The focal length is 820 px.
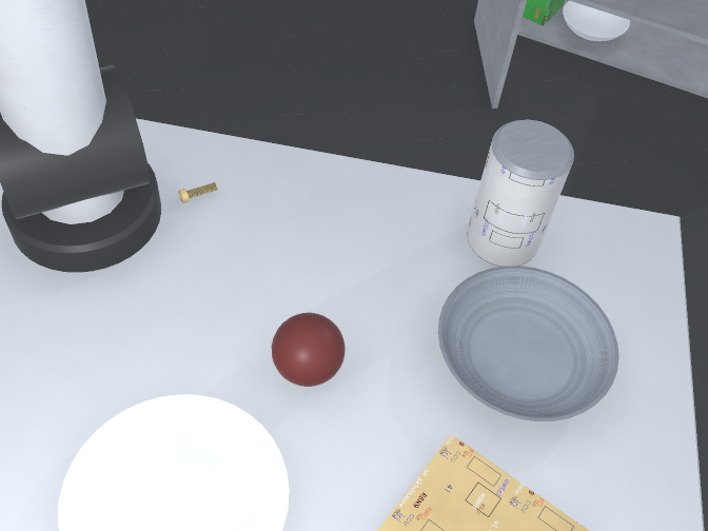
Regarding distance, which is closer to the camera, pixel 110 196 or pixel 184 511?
pixel 184 511

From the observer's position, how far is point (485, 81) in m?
2.171

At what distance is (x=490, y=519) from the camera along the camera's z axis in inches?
22.73

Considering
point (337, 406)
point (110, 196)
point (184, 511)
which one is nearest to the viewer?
point (184, 511)

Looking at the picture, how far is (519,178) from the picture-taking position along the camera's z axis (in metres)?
0.634

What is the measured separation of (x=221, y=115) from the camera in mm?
2028

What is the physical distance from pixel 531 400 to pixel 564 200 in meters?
0.226

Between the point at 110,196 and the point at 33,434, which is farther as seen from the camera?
the point at 110,196

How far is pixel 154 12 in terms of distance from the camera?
225.3 centimetres

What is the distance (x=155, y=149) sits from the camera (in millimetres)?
785

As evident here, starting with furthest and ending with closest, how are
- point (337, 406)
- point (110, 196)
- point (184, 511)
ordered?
1. point (110, 196)
2. point (337, 406)
3. point (184, 511)

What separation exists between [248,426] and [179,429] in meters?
0.051

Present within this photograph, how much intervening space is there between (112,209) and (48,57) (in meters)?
0.182

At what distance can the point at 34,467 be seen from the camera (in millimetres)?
590

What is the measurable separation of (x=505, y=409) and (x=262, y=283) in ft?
0.749

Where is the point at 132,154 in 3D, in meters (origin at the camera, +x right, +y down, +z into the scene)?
(-0.171, -0.086, 0.633)

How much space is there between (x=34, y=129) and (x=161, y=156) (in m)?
0.201

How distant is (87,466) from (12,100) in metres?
0.259

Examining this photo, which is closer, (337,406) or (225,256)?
(337,406)

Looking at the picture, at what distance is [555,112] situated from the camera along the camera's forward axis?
211.7 centimetres

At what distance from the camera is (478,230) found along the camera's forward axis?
2.321ft

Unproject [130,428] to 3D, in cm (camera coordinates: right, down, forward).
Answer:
(-16.3, 11.9, 59.7)

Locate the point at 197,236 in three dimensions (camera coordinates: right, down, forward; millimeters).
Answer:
(-138, -26, 725)
